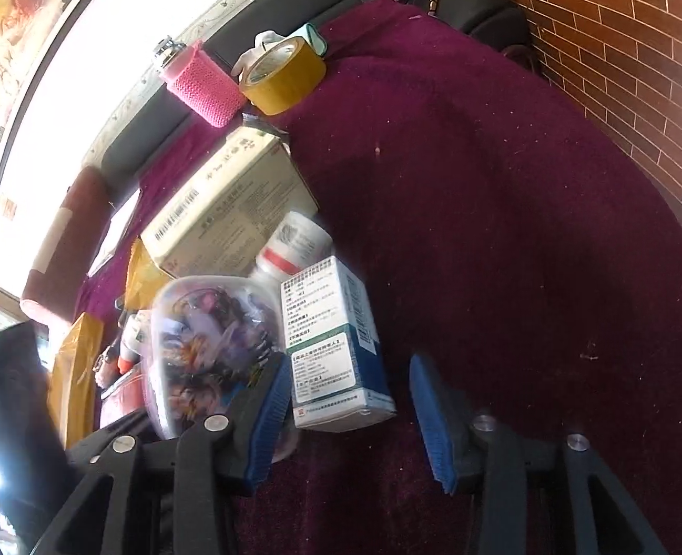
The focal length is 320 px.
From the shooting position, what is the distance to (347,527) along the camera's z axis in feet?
0.39

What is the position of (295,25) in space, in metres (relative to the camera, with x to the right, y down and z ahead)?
(-0.194, -1.038, 1.036)

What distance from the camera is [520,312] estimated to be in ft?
0.40

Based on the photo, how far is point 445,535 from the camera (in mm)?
97

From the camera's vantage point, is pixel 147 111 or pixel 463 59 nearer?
pixel 463 59

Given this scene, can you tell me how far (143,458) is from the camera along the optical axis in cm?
6.1

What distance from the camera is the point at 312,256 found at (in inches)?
6.51

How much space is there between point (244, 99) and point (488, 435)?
52.4 centimetres

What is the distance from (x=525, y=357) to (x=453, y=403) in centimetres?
5.1

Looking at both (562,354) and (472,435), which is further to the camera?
(562,354)

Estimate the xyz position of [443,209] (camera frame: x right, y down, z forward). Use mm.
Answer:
(55, -37, 167)

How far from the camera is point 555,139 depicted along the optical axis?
0.14 m

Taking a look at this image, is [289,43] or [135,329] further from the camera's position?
[289,43]

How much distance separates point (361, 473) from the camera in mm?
130

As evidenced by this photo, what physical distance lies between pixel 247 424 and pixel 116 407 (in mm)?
266

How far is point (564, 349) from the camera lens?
0.348 feet

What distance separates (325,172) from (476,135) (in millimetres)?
118

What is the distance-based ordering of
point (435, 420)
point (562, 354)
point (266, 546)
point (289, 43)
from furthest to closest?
point (289, 43) > point (266, 546) > point (562, 354) > point (435, 420)

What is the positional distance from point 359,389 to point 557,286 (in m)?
0.09

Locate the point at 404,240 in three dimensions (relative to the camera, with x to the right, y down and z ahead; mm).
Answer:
(34, -20, 173)

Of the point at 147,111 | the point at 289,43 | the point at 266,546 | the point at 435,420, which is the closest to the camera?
the point at 435,420

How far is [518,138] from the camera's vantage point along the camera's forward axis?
15.3cm

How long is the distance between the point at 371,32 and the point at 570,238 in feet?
1.18
